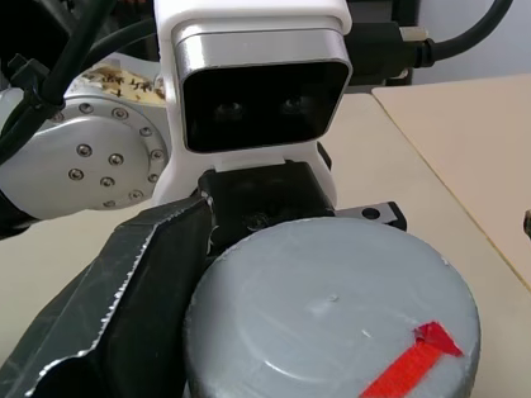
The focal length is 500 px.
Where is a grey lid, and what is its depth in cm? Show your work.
Pixel: (313, 304)
Endpoints: (190, 308), (477, 346)
Apparent span = √((477 − 190)² + (346 − 308)²) = 290 px
Physical span ≈ 4.4 cm
Distance from the camera = focal length × physical span / apparent span = 500 × 4.4 / 290 = 7.6 cm
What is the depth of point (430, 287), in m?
0.085
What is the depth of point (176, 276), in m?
0.075
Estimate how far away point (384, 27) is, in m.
0.142
